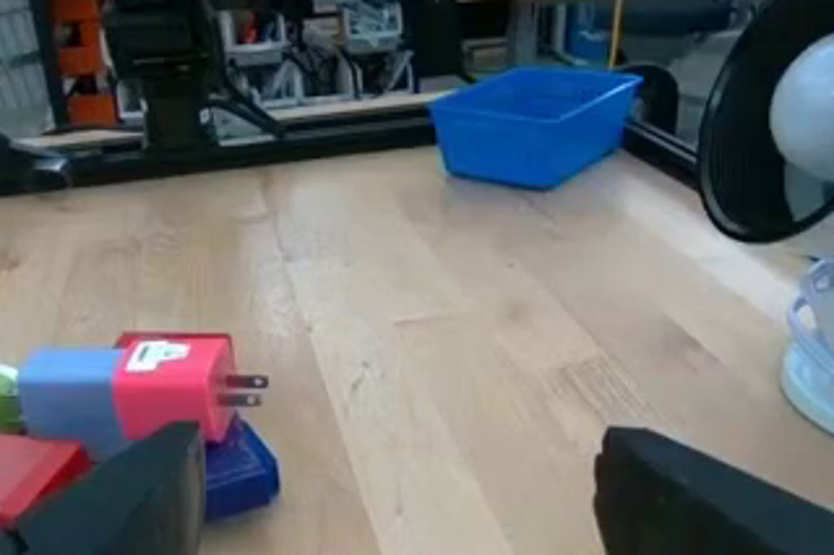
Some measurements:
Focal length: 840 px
For the fingertips to be even with the white label at (x=157, y=353), the arm must advance 8.6 inches.
Compared with the jaws, the white label at (x=157, y=353) is off to the left.
